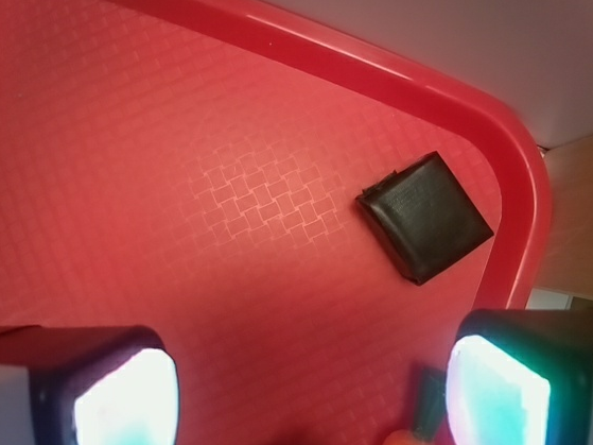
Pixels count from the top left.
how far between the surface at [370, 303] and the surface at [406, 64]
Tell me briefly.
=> Around 12.1 centimetres.
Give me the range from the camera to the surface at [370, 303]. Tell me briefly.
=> About 17.8 centimetres.
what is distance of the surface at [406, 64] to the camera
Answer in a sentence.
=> I'd say 17.1 centimetres.
